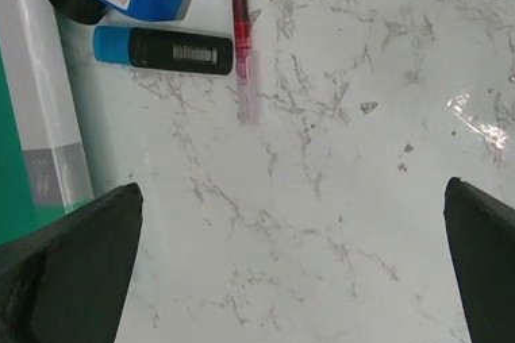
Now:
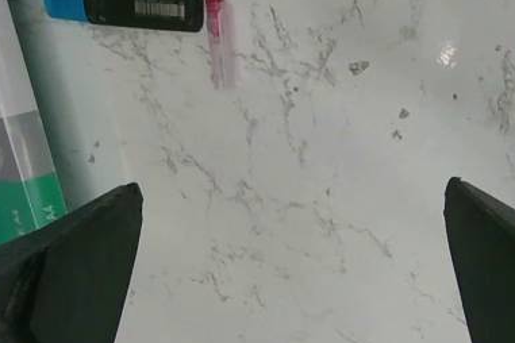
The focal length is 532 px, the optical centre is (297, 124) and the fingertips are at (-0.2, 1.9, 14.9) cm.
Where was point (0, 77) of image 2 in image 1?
[52, 112]
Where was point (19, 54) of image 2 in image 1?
[68, 93]
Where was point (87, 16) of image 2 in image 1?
[130, 60]
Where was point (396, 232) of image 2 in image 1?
[403, 257]
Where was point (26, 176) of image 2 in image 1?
[67, 201]
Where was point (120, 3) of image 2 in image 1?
[160, 49]
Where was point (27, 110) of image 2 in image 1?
[72, 142]
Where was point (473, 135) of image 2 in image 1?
[470, 168]
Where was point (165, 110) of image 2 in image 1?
[195, 144]
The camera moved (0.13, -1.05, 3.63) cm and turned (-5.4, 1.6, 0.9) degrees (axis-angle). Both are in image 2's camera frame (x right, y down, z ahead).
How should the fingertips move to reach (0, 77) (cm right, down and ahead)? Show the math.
In image 1: (52, 112)
Lens distortion: small
Corrected for the turn = (52, 112) rotated by (5.4, -1.6, -0.9) degrees = (32, 65)
Parallax in x = 32 − 0 = 32 px
Pixels from centre = 32 − 297 = -265 px
Depth = (focal length × move right − pixels from centre × move ahead) ÷ parallax = (532 × 0.13 − (-265) × 3.63) ÷ 32 = (69.16 − (-961.95)) ÷ 32 = 1031.11 ÷ 32 = 32.2 cm
Right of the camera = (x − centre x) × depth ÷ focal length = (0 − 297) × 32.2 ÷ 532 = -18.0 cm
Down from the camera = (y − centre y) × depth ÷ focal length = (77 − 124) × 32.2 ÷ 532 = -2.8 cm
Offset = (right, down, depth) − fingertips = (-18.0, -2.8, 32.2) − (-0.2, 1.9, 14.9) = (-17.8, -4.7, 17.3) cm
Would the fingertips close on that exact spot? no
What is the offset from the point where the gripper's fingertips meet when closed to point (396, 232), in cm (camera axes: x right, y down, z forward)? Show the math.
In image 1: (403, 257)
Lens distortion: small
Corrected for the turn = (403, 257) rotated by (5.4, -1.6, -0.9) degrees = (387, 203)
Parallax in y = 203 − 232 = -29 px
Pixels from centre = 203 − 124 = 79 px
Depth = (focal length × move down − pixels from centre × move ahead) ÷ parallax = (532 × (-1.05) − 79 × 3.63) ÷ (-29) = (-558.6 − 286.77) ÷ (-29) = -845.37 ÷ (-29) = 29.2 cm
Right of the camera = (x − centre x) × depth ÷ focal length = (396 − 297) × 29.2 ÷ 532 = 5.4 cm
Down from the camera = (y − centre y) × depth ÷ focal length = (232 − 124) × 29.2 ÷ 532 = 5.9 cm
Offset = (right, down, depth) − fingertips = (5.4, 5.9, 29.2) − (-0.2, 1.9, 14.9) = (5.6, 4.0, 14.3) cm
Would the fingertips close on that exact spot? no
